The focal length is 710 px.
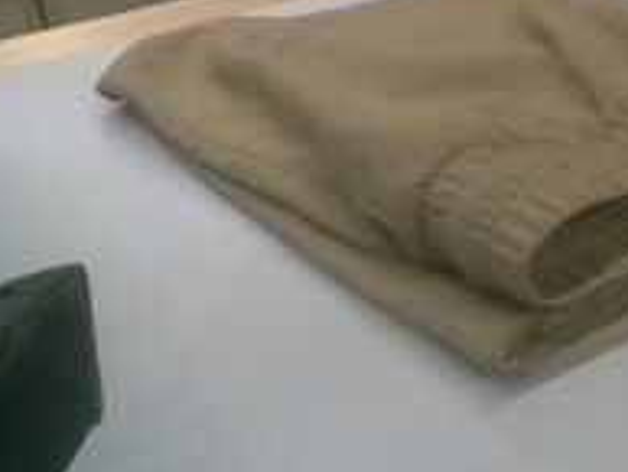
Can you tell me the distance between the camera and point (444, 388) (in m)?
0.211

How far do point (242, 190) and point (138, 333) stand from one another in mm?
79

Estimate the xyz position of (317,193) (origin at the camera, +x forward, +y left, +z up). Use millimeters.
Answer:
(266, -2, 16)

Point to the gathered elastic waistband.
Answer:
(619, 164)

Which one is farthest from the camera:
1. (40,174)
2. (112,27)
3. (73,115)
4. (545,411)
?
(112,27)

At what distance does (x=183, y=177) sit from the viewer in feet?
1.008

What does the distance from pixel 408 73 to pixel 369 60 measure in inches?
0.85

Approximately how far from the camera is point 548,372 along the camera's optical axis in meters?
0.214

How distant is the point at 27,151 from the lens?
0.329 m

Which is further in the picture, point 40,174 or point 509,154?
point 40,174

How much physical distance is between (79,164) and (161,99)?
0.046 meters

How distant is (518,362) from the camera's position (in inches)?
8.24

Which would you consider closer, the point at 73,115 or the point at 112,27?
the point at 73,115

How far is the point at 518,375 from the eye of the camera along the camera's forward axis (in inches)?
8.43

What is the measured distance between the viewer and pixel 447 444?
0.643 feet

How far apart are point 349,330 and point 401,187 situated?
0.050m

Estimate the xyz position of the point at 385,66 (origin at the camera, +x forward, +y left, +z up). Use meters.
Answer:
(0.338, -0.035, 0.081)

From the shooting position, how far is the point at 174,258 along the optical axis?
265 mm
